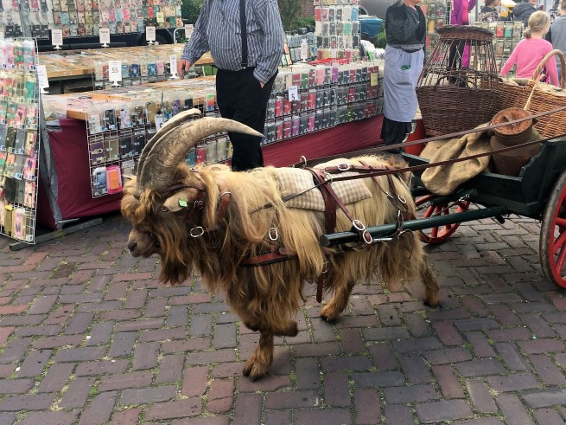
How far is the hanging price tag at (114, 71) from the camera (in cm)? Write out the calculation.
Edges: (115, 60), (115, 85)
Real size ≈ 26.7 cm
Size in pixels = 85 - 60 = 25 px
Focal length ≈ 580 px
Depth = focal length · real size / size in pixels = 580 · 26.7 / 25 = 619.4 cm
